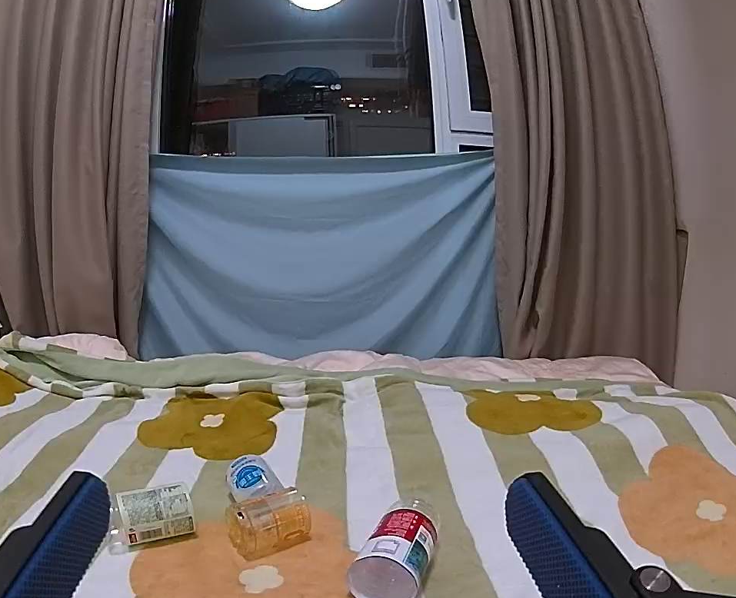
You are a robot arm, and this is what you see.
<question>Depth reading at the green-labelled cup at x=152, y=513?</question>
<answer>roughly 43.0 centimeters</answer>
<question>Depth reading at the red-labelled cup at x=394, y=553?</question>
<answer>roughly 36.3 centimeters</answer>
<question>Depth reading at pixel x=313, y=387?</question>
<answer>roughly 86.8 centimeters</answer>
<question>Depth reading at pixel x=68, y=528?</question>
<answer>roughly 7.6 centimeters</answer>
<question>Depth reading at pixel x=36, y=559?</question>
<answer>roughly 6.2 centimeters</answer>
